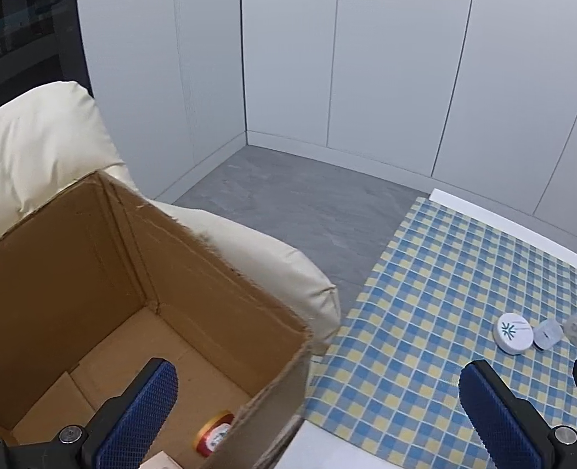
The depth of pixel (386, 64) is 43.4 inches.
Of the pair pixel (221, 413) and pixel (562, 466), the one farther out is pixel (221, 413).
Pixel (524, 181) appears at a camera distance of 44.3 inches.
Pixel (317, 460) lies at roughly 10.4 inches from the camera.
From the lens, pixel (267, 255) is about 14.3 inches away.
Pixel (73, 143) sits 16.4 inches from the camera.
